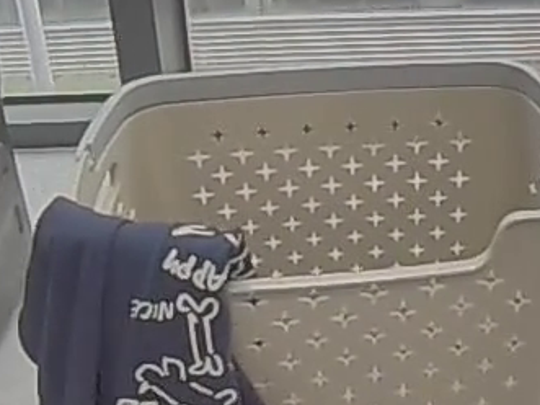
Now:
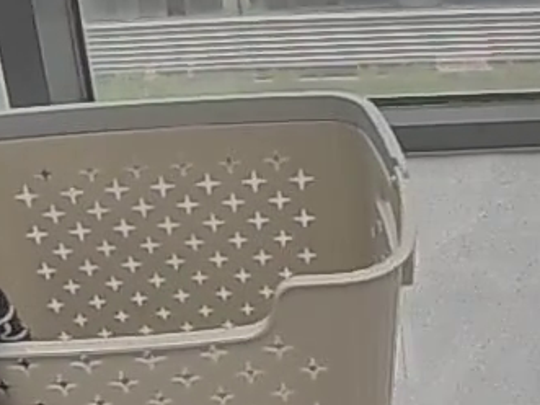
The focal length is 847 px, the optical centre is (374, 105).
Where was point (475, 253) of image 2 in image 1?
out of view
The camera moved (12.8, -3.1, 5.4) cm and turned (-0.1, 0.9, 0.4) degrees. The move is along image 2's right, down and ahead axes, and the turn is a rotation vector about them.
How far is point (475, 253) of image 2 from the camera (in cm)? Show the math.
In image 1: out of view, so can't triangulate
Depth ≈ 107.7 cm
